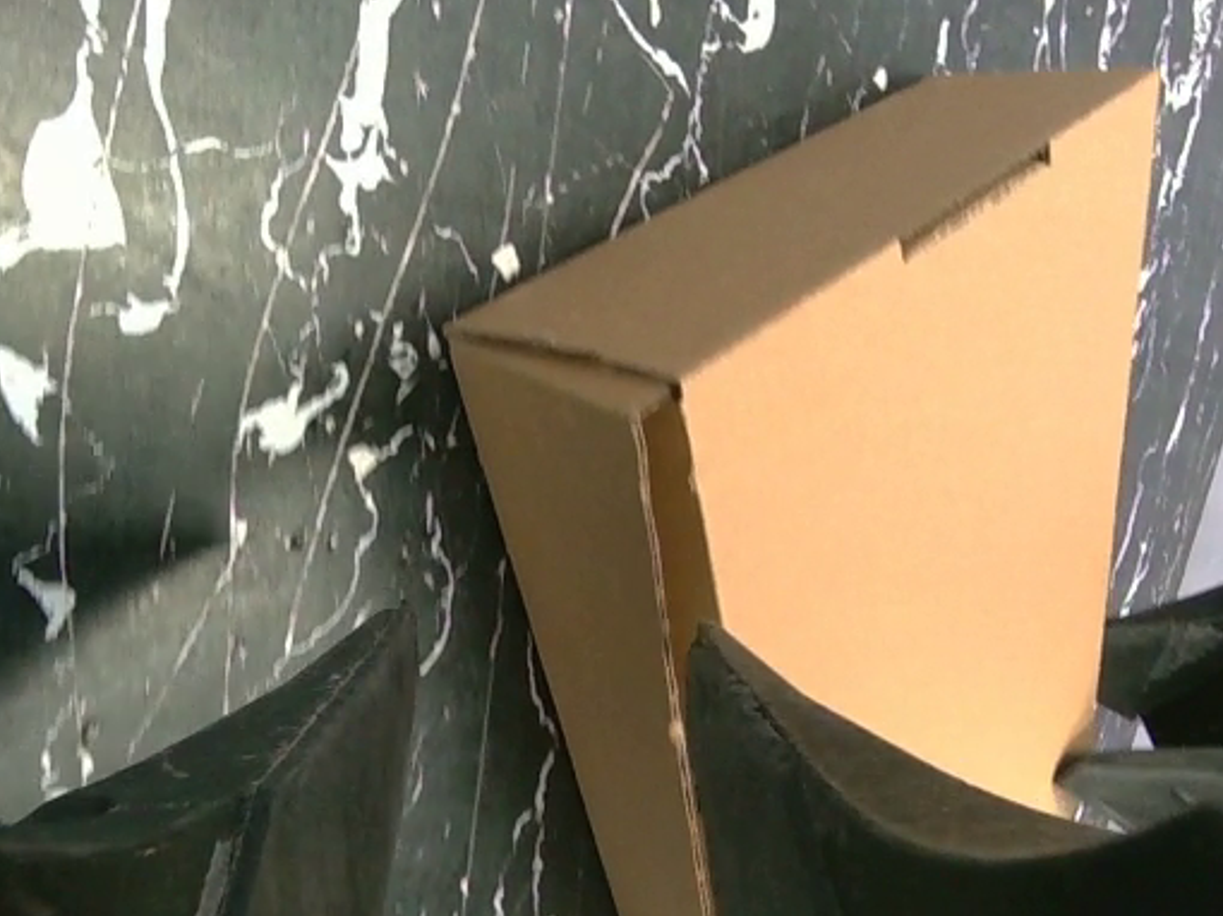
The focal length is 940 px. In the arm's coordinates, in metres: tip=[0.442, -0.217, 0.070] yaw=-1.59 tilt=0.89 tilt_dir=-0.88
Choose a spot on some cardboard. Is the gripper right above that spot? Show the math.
Cardboard: at (811, 416)
Going straight down, the gripper lands at: (373, 553)
Offset right in the image ≈ 0.052 m
Offset up in the image ≈ 0.029 m
Image right, in the arm's axes = (cos(yaw), sin(yaw)) = (cos(-1.59), sin(-1.59)) = (-0.019, -1.000)
Image up, in the arm's axes = (-sin(yaw), cos(yaw)) = (1.000, -0.019)
Move = offset right × image right + offset up × image up = 0.052 × (-0.019, -1.000) + 0.029 × (1.000, -0.019) = (0.028, -0.053) m
Goal = tip + move = (0.442, -0.217) + (0.028, -0.053) = (0.470, -0.270) m
Distance to move = √(0.028² + (-0.053)²) = 0.060 m
Lined up (within 0.02 m)? 0.060 ≥ 0.02, so no
